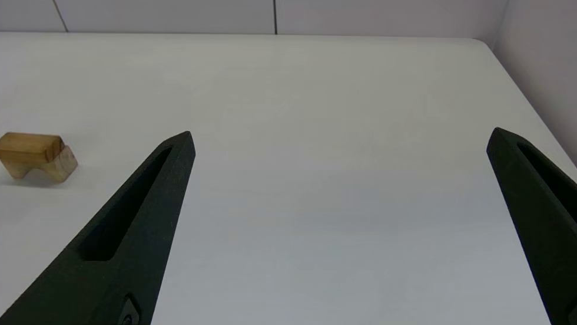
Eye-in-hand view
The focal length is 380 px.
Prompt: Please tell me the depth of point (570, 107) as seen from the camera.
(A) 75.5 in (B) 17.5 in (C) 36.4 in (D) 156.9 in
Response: (B) 17.5 in

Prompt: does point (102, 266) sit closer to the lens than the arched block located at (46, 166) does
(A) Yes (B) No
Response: (A) Yes

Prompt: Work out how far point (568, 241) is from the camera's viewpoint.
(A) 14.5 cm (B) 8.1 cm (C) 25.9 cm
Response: (B) 8.1 cm

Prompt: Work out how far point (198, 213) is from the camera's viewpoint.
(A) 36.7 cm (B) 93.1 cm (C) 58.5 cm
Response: (A) 36.7 cm

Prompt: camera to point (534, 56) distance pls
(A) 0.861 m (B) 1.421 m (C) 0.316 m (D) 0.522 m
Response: (D) 0.522 m

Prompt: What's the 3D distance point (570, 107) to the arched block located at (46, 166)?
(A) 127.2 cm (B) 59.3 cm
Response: (B) 59.3 cm

